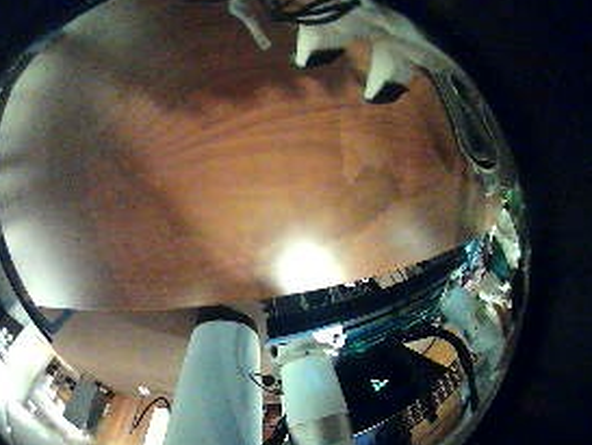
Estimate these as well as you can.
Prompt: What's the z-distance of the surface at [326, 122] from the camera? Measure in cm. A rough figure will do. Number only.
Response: 10

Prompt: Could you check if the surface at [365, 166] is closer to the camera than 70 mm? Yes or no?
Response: No.

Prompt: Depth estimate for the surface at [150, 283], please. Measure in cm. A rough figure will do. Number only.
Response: 9

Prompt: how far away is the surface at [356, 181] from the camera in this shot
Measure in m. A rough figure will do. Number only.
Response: 0.11

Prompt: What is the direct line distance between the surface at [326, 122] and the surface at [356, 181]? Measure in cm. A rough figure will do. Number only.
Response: 4

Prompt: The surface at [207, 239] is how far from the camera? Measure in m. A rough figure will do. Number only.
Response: 0.09

